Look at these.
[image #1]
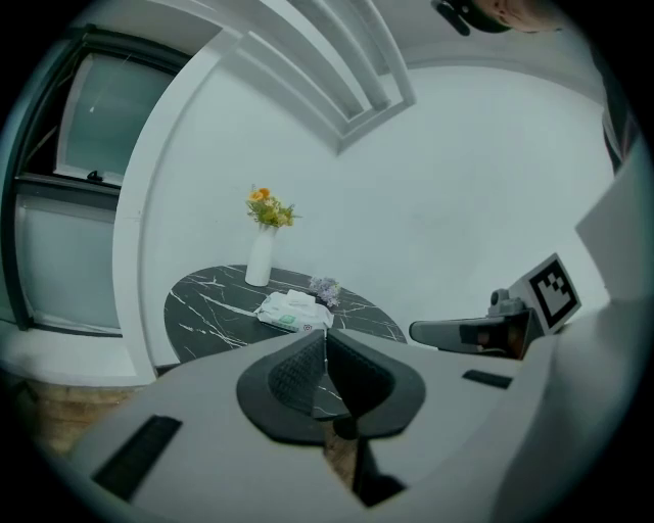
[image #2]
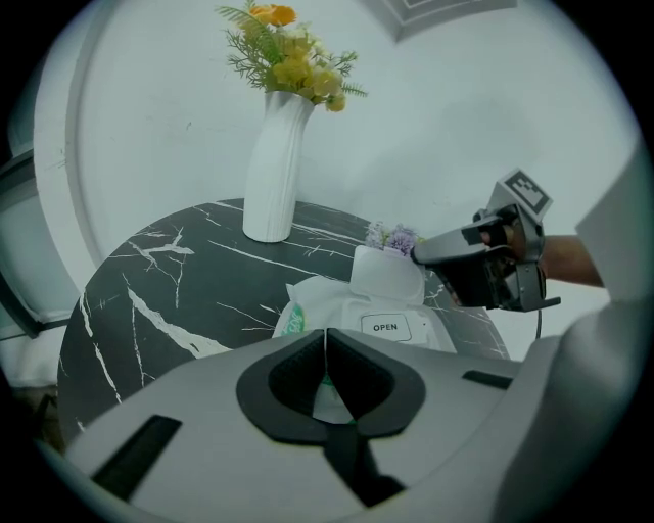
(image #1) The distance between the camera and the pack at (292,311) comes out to thirty-seven centimetres.
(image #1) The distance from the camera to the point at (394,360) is six centimetres.
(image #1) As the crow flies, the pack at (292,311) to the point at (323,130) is one hundred thirteen centimetres.
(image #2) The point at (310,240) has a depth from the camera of thirty-two centimetres.
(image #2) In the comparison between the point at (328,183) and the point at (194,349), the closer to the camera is the point at (194,349).
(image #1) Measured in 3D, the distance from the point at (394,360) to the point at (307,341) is five centimetres.
